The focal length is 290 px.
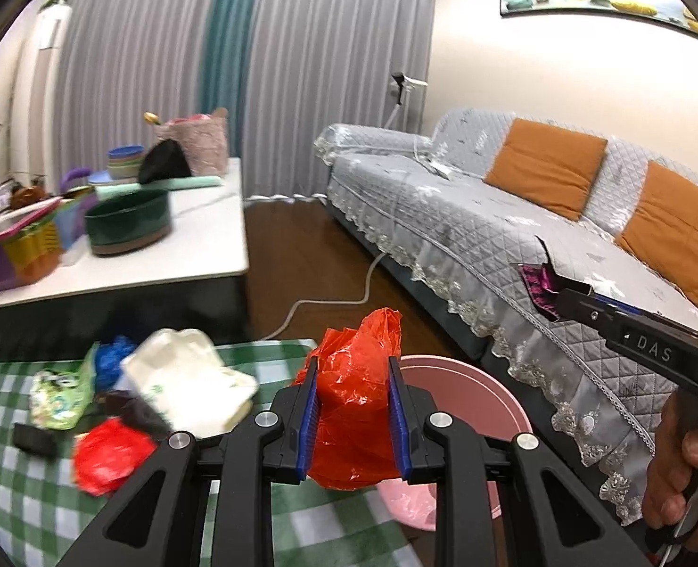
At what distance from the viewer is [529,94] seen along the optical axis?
1059 mm

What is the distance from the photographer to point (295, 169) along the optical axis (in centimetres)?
206.7

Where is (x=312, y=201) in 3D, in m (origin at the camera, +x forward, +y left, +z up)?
(2.151, 0.282, 0.631)

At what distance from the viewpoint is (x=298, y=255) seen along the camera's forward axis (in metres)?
1.270

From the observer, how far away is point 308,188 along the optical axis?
218.1 cm

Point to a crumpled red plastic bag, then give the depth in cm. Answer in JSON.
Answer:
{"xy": [355, 409], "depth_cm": 10.3}

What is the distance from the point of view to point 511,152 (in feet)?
3.430

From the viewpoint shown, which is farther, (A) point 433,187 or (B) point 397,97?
(B) point 397,97

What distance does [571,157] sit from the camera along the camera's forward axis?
0.801m

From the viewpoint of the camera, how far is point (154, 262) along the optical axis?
0.929ft

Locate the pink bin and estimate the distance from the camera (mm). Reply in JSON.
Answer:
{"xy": [473, 395], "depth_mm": 373}

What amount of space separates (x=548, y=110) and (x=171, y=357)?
1.648 m

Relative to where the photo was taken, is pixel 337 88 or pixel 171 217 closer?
pixel 171 217

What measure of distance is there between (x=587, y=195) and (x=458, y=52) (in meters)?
1.489

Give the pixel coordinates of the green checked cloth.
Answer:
(35, 494)

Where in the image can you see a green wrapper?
(63, 400)

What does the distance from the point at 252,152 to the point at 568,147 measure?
76.41 inches

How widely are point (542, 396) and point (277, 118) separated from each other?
2.162m

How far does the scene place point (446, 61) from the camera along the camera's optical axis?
161.7 centimetres

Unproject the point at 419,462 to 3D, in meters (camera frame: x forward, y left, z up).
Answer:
(0.060, -0.017, -0.044)

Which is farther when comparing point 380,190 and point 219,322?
point 380,190

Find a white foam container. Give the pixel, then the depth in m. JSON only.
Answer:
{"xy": [190, 386], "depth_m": 0.242}
